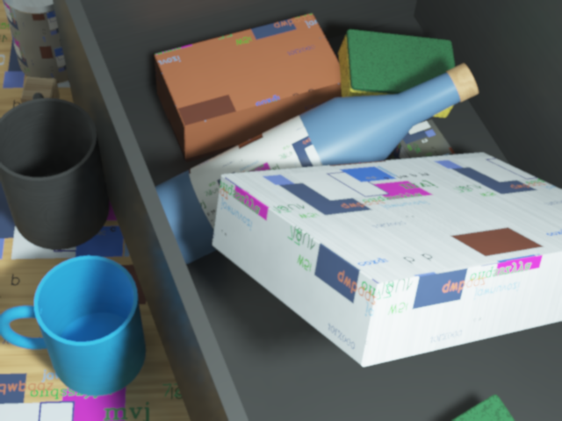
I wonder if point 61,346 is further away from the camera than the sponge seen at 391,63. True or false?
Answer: false
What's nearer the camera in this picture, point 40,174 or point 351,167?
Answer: point 351,167
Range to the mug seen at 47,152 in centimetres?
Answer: 94.9
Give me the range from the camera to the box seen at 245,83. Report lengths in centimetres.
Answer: 96.8
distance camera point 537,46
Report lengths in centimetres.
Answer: 89.1
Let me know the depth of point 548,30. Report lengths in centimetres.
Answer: 86.7
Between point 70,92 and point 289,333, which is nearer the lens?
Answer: point 289,333
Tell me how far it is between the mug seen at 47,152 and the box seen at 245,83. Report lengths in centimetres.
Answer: 20.0
